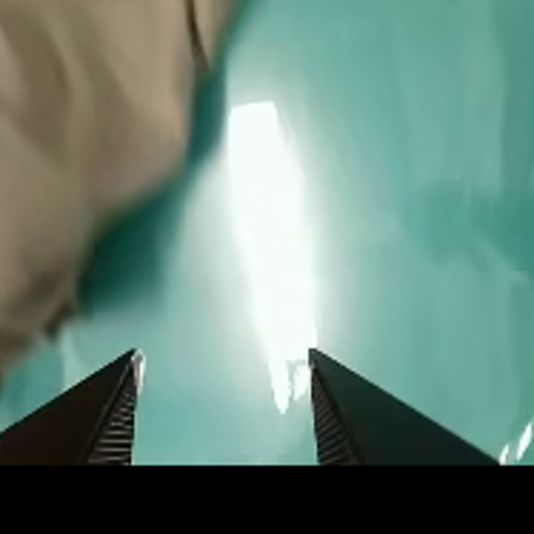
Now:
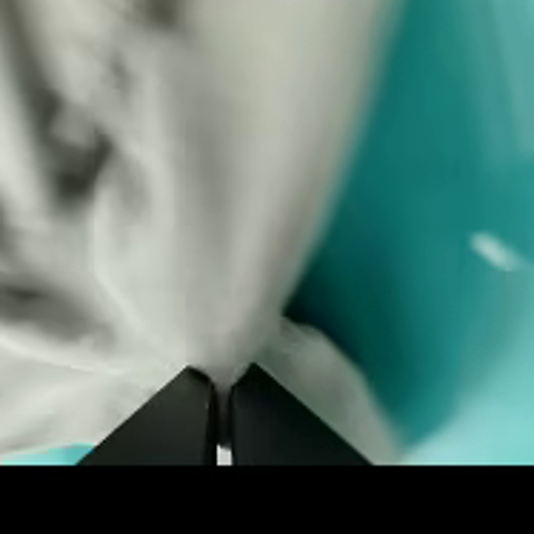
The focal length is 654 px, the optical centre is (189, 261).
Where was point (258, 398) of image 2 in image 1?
on the gripper
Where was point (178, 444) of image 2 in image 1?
on the gripper
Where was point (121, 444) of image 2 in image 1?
on the gripper
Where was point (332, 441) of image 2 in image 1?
on the gripper
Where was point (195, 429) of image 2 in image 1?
on the gripper
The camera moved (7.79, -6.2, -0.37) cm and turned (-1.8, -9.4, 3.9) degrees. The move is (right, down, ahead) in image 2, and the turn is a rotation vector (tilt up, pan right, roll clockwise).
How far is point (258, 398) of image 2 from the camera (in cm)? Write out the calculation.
Same point in image 1: it moves with the camera, so can't triangulate
Depth by eye ~ 15.8 cm
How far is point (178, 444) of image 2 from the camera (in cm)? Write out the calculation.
Same point in image 1: it moves with the camera, so can't triangulate
Depth by eye ~ 13.5 cm
